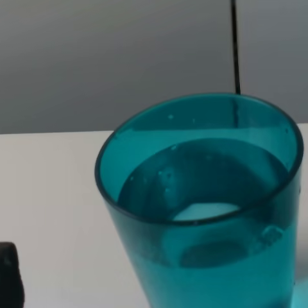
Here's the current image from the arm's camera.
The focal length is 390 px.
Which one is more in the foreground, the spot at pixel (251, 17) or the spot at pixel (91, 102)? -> The spot at pixel (251, 17)
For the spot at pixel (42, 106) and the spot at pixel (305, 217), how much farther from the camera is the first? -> 27.4cm
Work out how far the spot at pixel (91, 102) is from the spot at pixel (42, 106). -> 6.7cm
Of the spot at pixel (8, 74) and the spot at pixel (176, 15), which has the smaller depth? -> The spot at pixel (176, 15)
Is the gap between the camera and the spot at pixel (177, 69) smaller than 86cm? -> Yes
